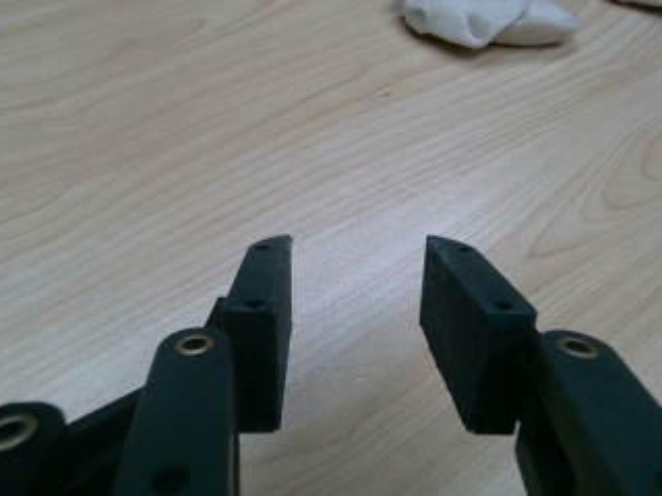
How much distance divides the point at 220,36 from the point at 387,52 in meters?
0.10

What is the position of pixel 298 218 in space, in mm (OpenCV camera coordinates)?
(-13, -12, 180)

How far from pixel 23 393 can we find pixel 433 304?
12.7cm

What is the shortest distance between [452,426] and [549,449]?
75 mm

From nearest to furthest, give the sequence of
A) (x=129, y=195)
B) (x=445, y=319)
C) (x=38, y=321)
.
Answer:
1. (x=445, y=319)
2. (x=38, y=321)
3. (x=129, y=195)

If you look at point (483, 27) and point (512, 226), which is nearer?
point (512, 226)

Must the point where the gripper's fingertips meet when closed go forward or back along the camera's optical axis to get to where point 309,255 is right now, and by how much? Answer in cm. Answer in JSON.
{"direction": "forward", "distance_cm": 5.6}

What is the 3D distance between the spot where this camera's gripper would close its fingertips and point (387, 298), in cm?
5.1

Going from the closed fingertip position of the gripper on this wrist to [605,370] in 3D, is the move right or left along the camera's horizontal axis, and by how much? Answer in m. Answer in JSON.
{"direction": "right", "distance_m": 0.034}

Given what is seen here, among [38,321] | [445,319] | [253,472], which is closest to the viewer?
[445,319]

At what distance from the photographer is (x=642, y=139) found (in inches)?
8.55

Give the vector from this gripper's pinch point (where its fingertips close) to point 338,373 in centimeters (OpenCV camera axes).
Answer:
(-0.3, 3.3, 3.1)

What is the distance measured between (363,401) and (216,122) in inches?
5.63

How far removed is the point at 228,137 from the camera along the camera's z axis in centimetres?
20.5

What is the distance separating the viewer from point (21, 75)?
224 mm

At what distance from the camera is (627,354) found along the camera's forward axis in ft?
0.51

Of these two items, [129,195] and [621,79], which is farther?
[621,79]

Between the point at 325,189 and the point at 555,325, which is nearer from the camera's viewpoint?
the point at 555,325

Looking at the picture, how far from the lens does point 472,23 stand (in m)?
0.24

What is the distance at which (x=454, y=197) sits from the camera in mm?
191

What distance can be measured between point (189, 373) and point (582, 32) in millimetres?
305

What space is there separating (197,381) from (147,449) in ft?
0.04

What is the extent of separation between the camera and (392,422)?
13.7 cm

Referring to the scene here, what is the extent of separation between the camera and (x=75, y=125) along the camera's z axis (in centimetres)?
20.5

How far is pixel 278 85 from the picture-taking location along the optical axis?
0.749ft

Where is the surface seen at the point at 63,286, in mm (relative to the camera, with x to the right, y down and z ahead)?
(-96, 14, 157)

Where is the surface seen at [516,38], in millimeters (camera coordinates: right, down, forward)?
(102, -116, 250)
